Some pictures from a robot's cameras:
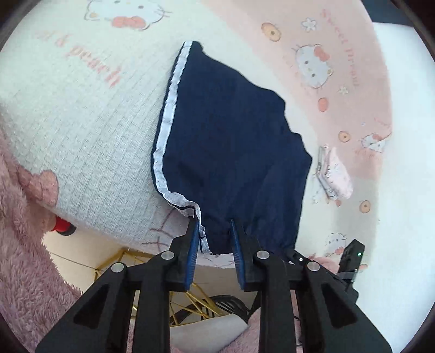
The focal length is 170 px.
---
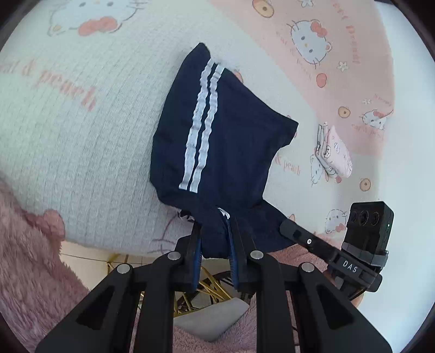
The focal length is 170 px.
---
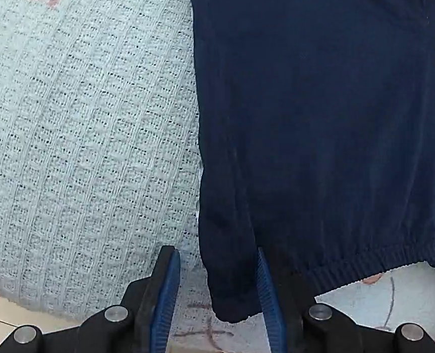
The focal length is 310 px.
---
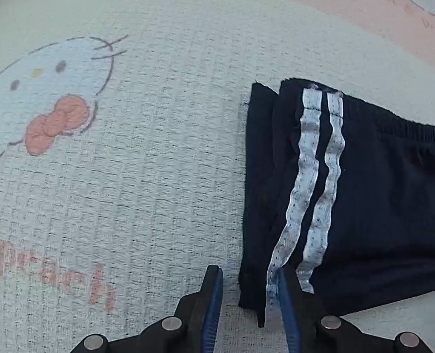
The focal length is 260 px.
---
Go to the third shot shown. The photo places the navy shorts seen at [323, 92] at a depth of fifteen centimetres.
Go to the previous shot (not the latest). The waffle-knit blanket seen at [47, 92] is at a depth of eleven centimetres.
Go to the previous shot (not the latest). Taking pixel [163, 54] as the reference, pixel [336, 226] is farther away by two centimetres.
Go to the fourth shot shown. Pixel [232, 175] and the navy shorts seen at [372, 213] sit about eight centimetres from each other.
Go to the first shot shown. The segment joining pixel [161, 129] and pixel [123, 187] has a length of seven centimetres.
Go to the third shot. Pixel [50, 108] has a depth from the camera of eleven centimetres.
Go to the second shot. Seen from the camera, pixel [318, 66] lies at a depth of forty centimetres.
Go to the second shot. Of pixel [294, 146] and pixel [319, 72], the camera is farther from pixel [319, 72].
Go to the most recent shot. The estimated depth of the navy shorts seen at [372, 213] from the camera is twelve centimetres.
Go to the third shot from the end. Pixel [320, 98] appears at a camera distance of forty-six centimetres.
